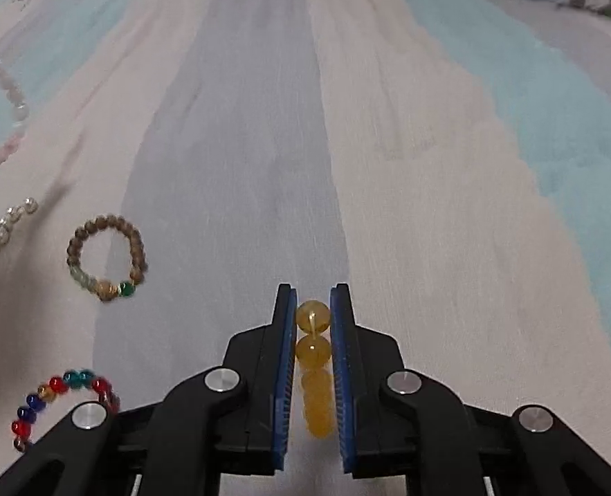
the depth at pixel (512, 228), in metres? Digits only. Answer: 0.251
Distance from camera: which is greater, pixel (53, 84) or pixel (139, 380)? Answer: pixel (53, 84)
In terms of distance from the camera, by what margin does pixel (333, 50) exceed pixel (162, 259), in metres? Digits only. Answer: 0.172
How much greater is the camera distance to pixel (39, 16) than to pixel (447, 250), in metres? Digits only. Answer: 0.378
